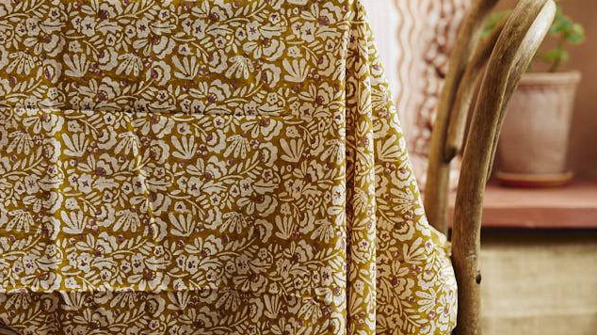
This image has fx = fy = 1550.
How far is the terracotta plant pot from me, looking through this camera?
(A) 6.51m
(B) 3.09m
Answer: B
How long is the terracotta plant pot at its longest point?
(A) 0.42m
(B) 0.23m
(C) 0.75m
Answer: B
What distance is there between the terracotta plant pot located at 538,130 and the striped cushion located at 397,36?
(A) 0.10m
(B) 0.05m
(C) 0.18m
(D) 0.34m
Answer: D
